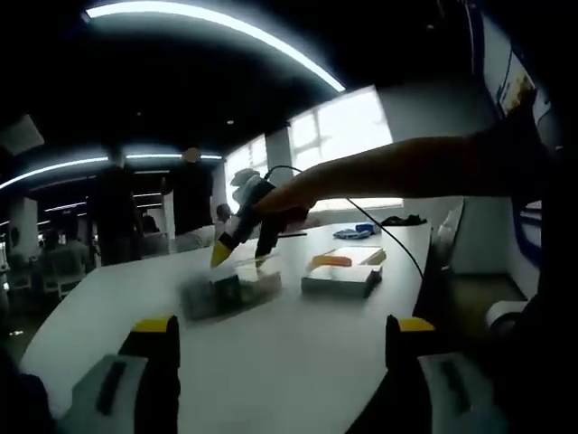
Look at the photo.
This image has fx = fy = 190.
Which has the larger depth value, the surface at <237, 154> or the surface at <347, 205>?
[A] the surface at <347, 205>
[B] the surface at <237, 154>
[B]
depth of the surface at <423, 115>
[A] 1 ft
[B] 2 ft
[C] 3 ft
[D] 5 ft
[D]
camera to the surface at <350, 81> distance pls
[A] 30 ft
[B] 7 ft
[C] 12 ft
[D] 19 ft
[B]
Quick one: the surface at <413, 195> nearer the lens than the surface at <361, 220>?
[A] Yes
[B] No
[A]
